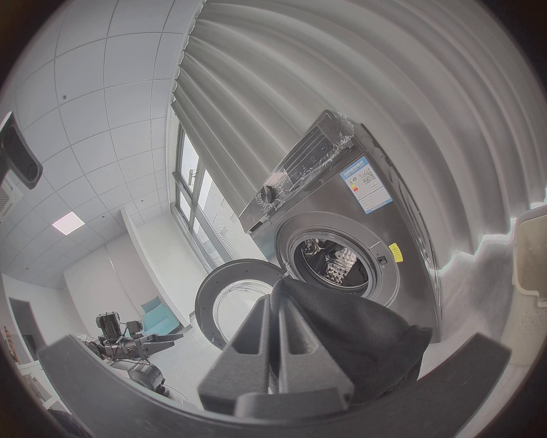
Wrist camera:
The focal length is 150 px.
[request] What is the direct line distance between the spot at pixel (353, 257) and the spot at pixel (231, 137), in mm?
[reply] Roughly 1178mm.
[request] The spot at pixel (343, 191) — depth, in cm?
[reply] Roughly 31.7cm.
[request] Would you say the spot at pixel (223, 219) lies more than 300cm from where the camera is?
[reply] No.
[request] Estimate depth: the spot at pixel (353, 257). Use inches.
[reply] Roughly 27.3in.
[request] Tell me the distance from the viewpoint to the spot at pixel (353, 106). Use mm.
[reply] Roughly 497mm.
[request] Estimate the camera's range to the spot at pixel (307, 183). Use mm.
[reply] Roughly 363mm.
